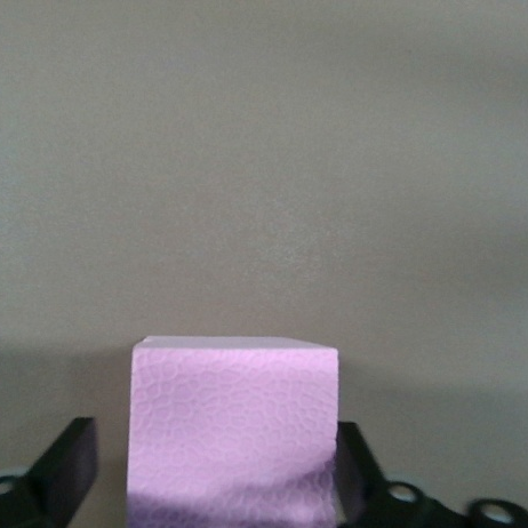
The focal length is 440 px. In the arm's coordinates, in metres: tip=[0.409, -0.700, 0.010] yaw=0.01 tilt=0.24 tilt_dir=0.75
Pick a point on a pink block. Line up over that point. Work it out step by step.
Pink block: pixel (234, 440)
Going straight down, the gripper lands at: (215, 446)
Offset right in the picture ≈ 0.002 m
Offset up in the picture ≈ 0.013 m
Picture right, in the arm's axes = (cos(yaw), sin(yaw)) = (cos(0.01), sin(0.01)) = (1.000, 0.010)
Picture up, in the arm's axes = (-sin(yaw), cos(yaw)) = (-0.010, 1.000)
Move = offset right * picture right + offset up * picture up = 0.002 * (1.000, 0.010) + 0.013 * (-0.010, 1.000) = (0.002, 0.013) m
Target = tip + move = (0.409, -0.700) + (0.002, 0.013) = (0.411, -0.687) m
Length of the move = sqrt(0.002^2 + 0.013^2) = 0.013 m
Lined up to begin with (within 0.02 m)? 0.013 < 0.02, so yes
